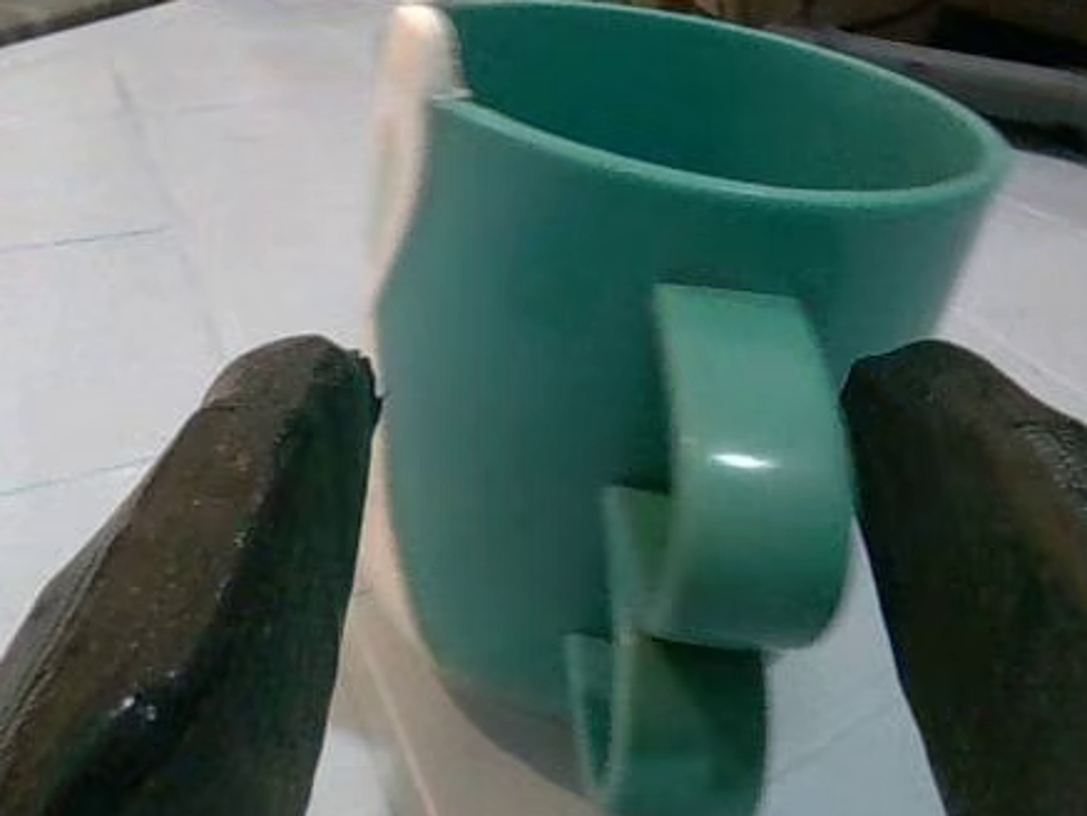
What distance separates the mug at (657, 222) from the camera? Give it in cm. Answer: 10.0
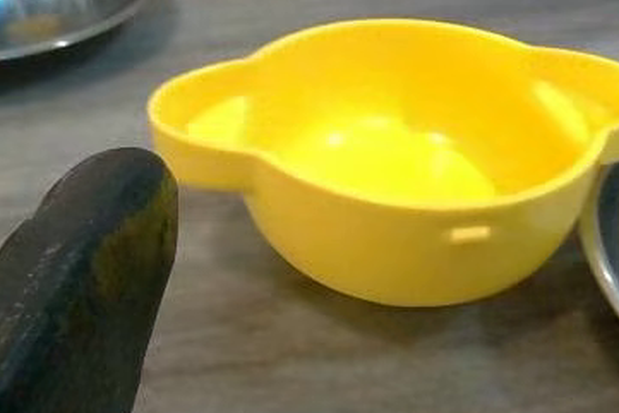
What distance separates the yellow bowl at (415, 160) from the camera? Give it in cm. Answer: 24.5
